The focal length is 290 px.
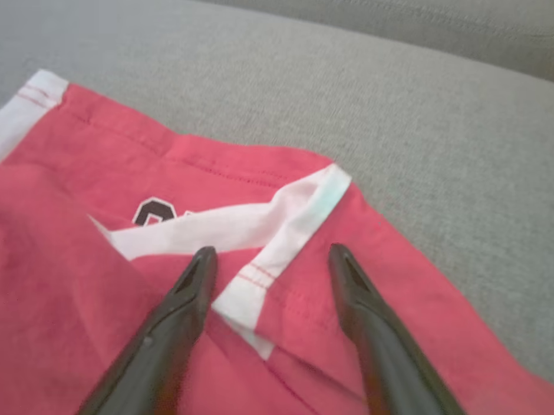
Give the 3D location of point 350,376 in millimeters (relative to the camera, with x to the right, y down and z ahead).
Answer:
(24, 55, 91)

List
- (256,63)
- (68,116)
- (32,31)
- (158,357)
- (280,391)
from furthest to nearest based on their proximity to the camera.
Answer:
(32,31) → (256,63) → (68,116) → (280,391) → (158,357)

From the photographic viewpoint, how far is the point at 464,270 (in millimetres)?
117

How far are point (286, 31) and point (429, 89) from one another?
11.7cm

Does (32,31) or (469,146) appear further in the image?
(32,31)

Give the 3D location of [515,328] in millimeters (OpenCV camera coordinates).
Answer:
(89, 45, 105)

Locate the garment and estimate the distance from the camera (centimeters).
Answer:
[85, 172], 13.1 centimeters

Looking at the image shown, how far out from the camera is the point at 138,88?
0.184m

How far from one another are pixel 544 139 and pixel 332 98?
12.0 centimetres

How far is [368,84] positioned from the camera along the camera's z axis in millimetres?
188

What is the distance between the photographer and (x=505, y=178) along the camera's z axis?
14.4 centimetres

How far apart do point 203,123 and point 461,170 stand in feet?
0.447

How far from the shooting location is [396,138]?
15.8 cm

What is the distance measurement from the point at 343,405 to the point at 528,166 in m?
0.149

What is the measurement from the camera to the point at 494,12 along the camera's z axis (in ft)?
1.069

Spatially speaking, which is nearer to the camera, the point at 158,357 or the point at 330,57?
the point at 158,357

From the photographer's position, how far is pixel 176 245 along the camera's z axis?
0.115 m

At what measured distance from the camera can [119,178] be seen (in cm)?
13.1
